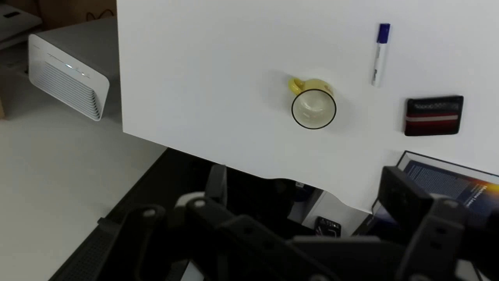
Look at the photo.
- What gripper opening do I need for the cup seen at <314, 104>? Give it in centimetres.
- 9.5 cm.
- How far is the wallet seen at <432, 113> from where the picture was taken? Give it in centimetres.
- 63.2 cm.
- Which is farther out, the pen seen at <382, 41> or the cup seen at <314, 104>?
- The cup.
